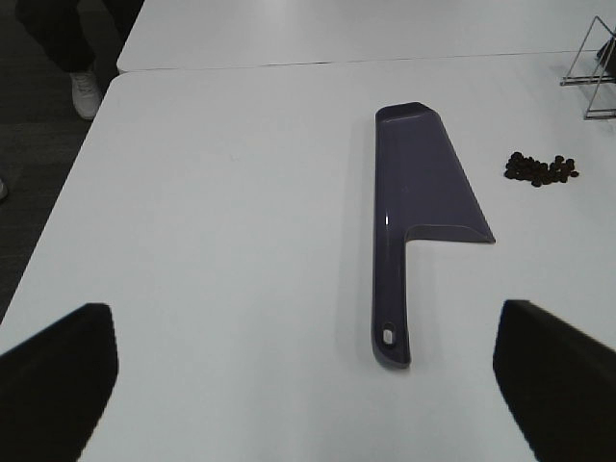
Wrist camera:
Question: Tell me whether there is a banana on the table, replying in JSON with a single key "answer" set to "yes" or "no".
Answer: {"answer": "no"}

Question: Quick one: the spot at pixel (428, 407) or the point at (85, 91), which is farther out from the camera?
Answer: The point at (85, 91)

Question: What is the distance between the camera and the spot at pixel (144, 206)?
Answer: 50.6 centimetres

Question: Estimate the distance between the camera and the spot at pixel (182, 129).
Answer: 58.9 centimetres

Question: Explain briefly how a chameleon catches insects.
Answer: A chameleon shoots out its long, sticky tongue to catch insects.

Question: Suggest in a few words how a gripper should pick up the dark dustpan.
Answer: Grasp it by the narrow handle.

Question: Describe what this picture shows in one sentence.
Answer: A dark dustpan lies on a white tabletop near a small dark, bumpy object and part of a wire rack, with two dark rounded gripper fingers at the lower edges.

